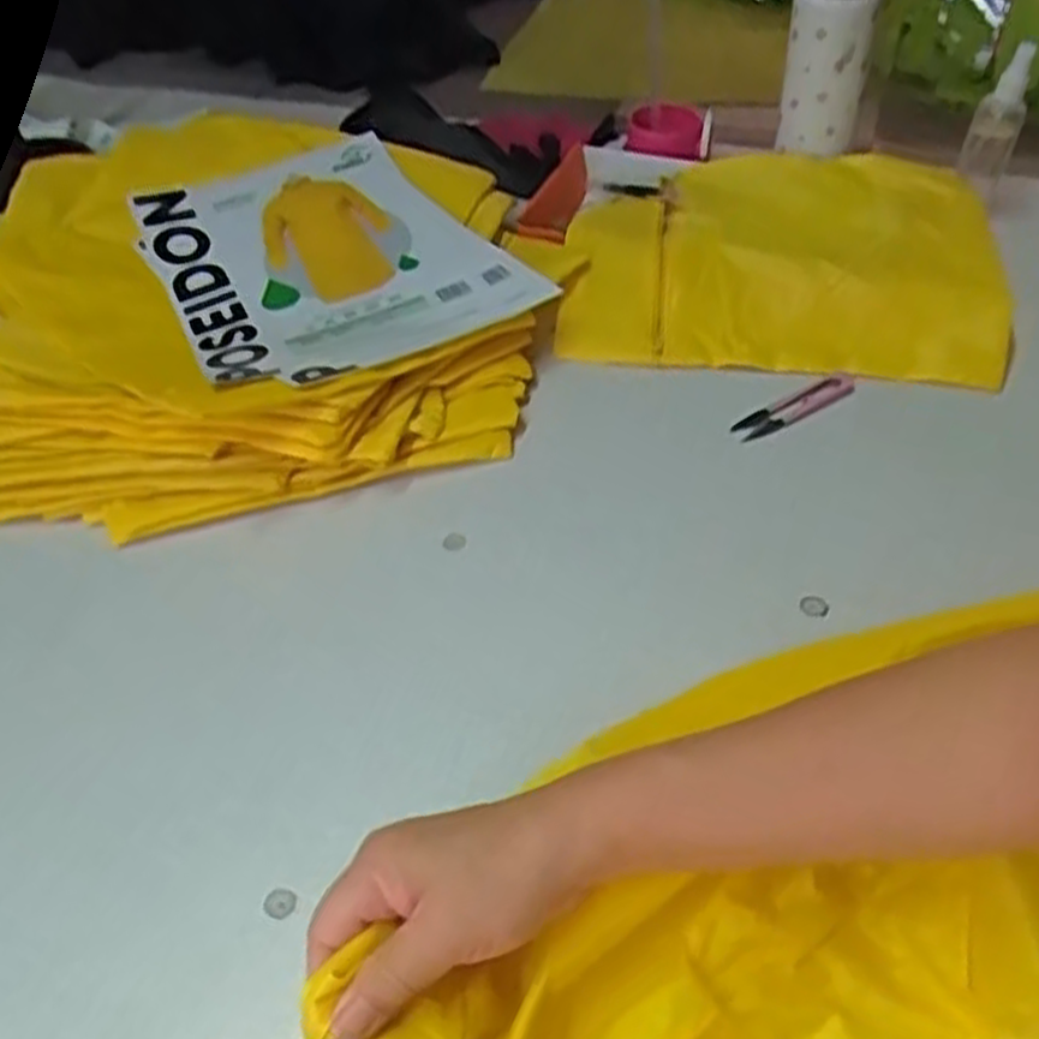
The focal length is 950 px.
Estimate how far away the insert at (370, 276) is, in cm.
71.7
